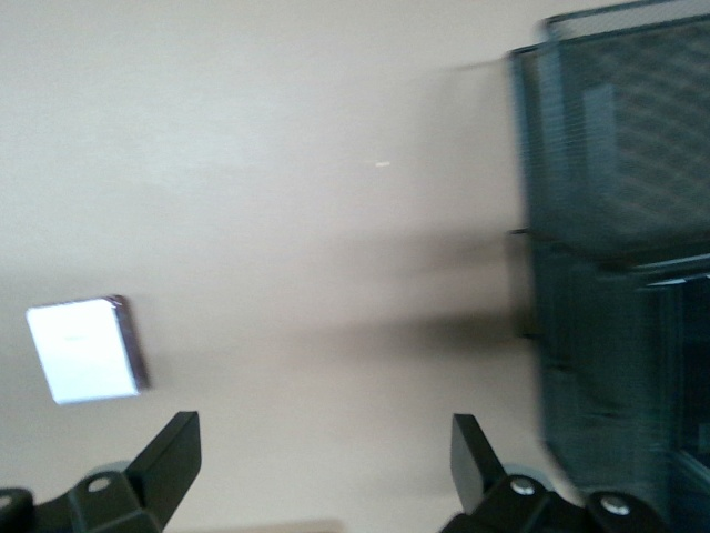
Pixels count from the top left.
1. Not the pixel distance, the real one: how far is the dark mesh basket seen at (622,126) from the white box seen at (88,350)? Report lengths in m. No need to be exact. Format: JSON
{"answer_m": 0.47}
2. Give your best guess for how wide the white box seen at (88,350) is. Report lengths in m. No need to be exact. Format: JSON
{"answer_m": 0.08}
